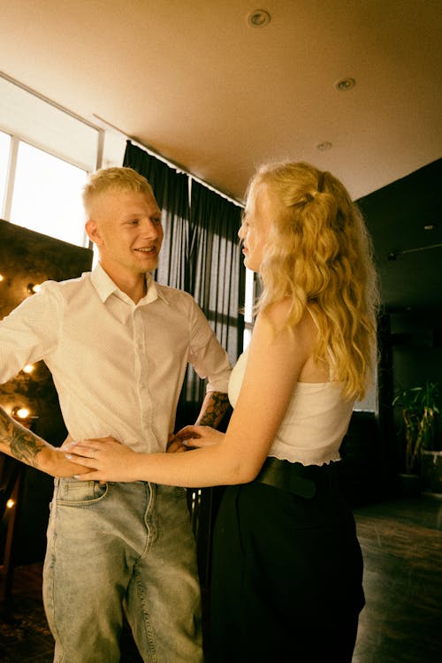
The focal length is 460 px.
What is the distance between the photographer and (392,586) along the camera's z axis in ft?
11.3

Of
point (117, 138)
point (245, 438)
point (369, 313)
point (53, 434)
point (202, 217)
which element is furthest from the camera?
point (202, 217)

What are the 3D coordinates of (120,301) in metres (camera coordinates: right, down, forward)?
(-0.29, -0.09, 1.33)

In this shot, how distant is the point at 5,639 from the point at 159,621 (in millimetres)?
1662

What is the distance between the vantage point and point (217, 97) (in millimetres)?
3607

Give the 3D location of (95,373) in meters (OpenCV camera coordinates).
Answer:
(-0.33, 0.11, 1.20)

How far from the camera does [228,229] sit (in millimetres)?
5207

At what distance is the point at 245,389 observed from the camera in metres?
0.94

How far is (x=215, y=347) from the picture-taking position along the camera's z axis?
1.60 meters

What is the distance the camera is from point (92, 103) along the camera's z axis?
142 inches

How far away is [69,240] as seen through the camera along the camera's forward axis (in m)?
4.46

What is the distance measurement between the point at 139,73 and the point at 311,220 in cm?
287

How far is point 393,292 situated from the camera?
27.0 feet

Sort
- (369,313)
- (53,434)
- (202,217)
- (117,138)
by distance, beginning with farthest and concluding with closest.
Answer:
(202,217) > (117,138) > (53,434) > (369,313)

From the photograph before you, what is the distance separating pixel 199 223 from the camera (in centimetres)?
483

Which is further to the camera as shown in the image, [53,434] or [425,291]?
[425,291]

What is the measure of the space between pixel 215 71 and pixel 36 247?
1.83m

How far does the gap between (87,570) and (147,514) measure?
18 centimetres

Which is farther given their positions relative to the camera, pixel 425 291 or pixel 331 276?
pixel 425 291

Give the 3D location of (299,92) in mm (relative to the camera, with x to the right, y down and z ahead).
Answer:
(617, -1884, 3615)

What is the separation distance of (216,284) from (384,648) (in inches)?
136

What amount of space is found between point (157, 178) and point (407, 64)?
2267 mm

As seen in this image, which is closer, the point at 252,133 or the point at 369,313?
the point at 369,313
